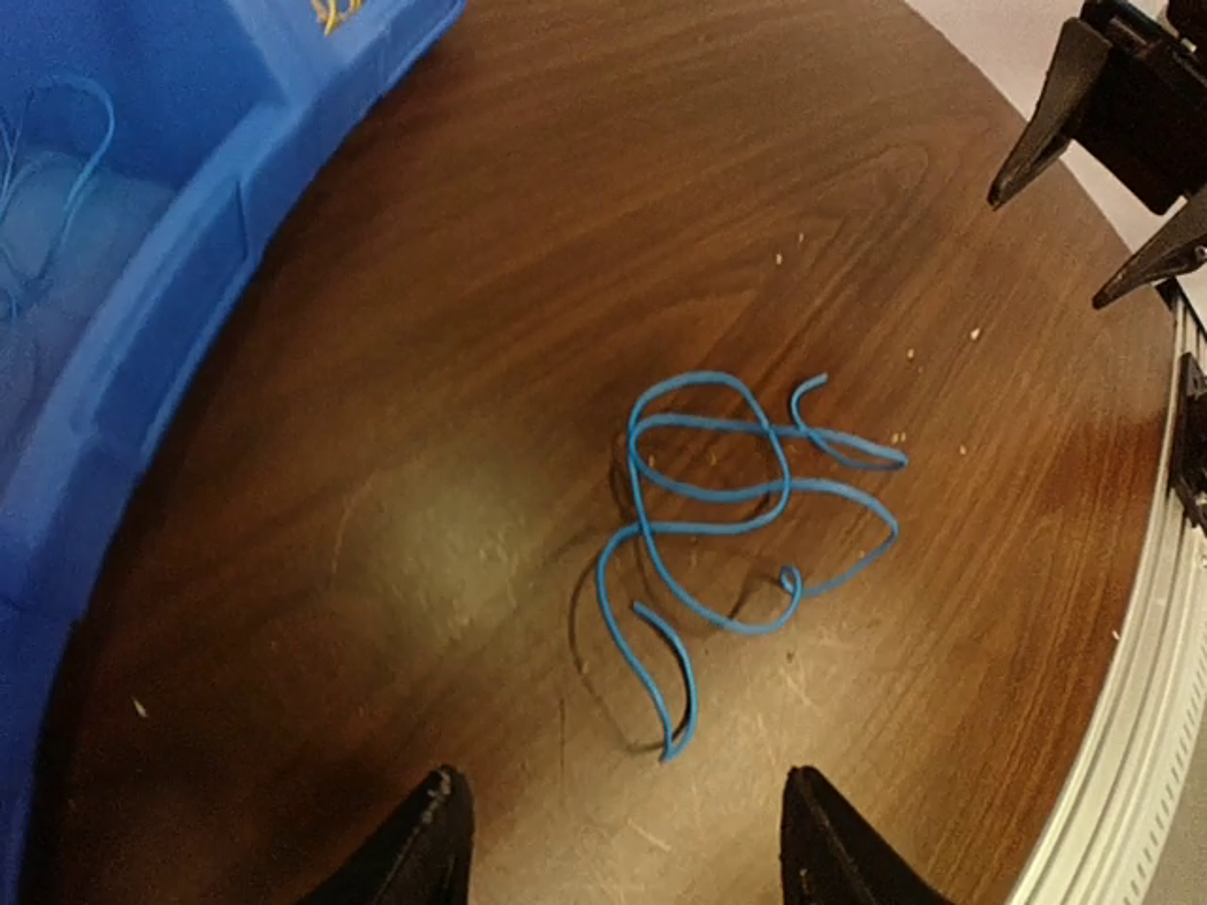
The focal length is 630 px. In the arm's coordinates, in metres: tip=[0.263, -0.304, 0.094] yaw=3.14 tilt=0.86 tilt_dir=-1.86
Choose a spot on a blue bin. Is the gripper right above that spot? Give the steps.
Blue bin: pixel (229, 98)
Where the gripper would land: (537, 764)
Offset right in the image ≈ -0.112 m
Offset up in the image ≈ 0.160 m
Image right, in the arm's axes = (cos(yaw), sin(yaw)) = (cos(3.14), sin(3.14)) = (-1.000, 0.002)
Image up, in the arm's axes = (-sin(yaw), cos(yaw)) = (-0.002, -1.000)
Move = offset right × image right + offset up × image up = -0.112 × (-1.000, 0.002) + 0.160 × (-0.002, -1.000) = (0.112, -0.160) m
Goal = tip + move = (0.263, -0.304) + (0.112, -0.160) = (0.375, -0.464) m
Length of the move = √(0.112² + (-0.160)²) = 0.195 m
Lined up (within 0.02 m)? 0.195 ≥ 0.02, so no
